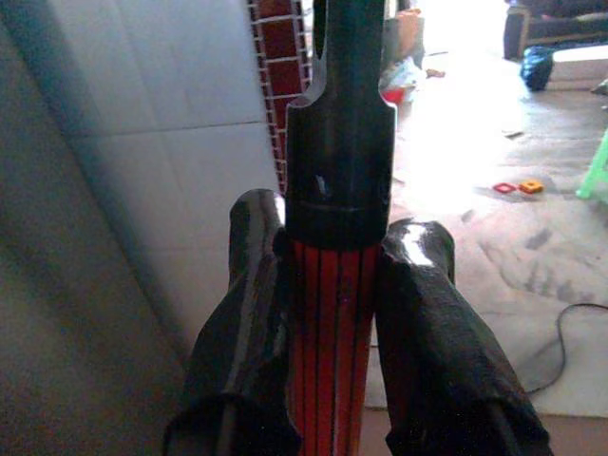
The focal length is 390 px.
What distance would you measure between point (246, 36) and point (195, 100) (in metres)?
0.121

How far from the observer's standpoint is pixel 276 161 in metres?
0.599

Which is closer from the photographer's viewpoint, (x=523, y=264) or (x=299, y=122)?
(x=299, y=122)

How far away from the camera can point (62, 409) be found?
49.6 cm

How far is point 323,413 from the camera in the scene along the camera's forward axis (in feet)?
0.327

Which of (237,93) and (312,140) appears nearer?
(312,140)

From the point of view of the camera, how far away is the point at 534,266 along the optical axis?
1.256 m

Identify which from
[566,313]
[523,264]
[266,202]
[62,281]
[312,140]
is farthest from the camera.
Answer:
[523,264]

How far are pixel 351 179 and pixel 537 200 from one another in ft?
5.742

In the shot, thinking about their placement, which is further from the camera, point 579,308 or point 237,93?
point 579,308

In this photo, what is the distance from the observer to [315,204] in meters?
0.076

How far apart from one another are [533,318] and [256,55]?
3.358 feet

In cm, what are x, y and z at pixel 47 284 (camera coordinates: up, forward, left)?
(-7.4, 48.5, 32.7)

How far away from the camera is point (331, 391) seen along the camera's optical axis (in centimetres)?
9.5

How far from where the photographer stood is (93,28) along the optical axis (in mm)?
522

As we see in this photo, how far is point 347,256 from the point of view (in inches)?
3.06

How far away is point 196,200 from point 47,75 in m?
0.279

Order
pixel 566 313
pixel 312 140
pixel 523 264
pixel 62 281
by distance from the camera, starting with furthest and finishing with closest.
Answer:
pixel 523 264
pixel 566 313
pixel 62 281
pixel 312 140

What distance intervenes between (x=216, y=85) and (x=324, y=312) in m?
0.527

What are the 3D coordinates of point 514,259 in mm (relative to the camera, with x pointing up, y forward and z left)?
(-113, 1294, -693)

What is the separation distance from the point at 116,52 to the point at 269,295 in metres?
0.595

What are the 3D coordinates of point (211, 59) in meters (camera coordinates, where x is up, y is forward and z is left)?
(0.227, 0.527, 0.131)

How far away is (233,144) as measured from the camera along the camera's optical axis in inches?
23.46
